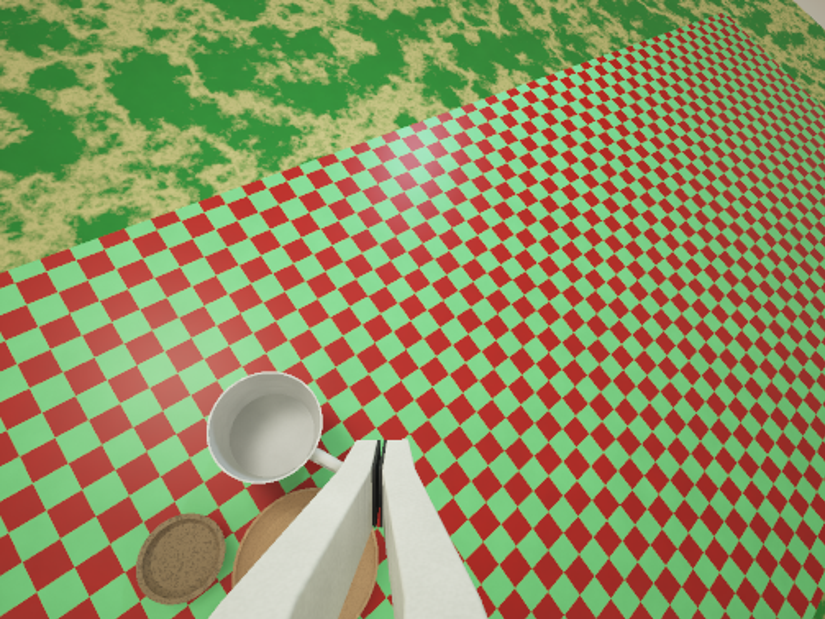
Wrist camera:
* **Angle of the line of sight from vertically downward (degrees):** 27°
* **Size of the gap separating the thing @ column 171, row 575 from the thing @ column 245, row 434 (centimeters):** 4.7 cm
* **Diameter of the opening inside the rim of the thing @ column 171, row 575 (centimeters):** 6.2 cm
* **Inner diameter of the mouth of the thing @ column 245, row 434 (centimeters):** 9.2 cm
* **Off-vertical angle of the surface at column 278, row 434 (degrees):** 90°
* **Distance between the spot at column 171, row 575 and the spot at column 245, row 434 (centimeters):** 13.1 cm
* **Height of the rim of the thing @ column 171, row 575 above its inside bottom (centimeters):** 0.8 cm
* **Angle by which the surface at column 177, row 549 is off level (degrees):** 0°
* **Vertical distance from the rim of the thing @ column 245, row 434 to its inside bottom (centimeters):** 8.1 cm
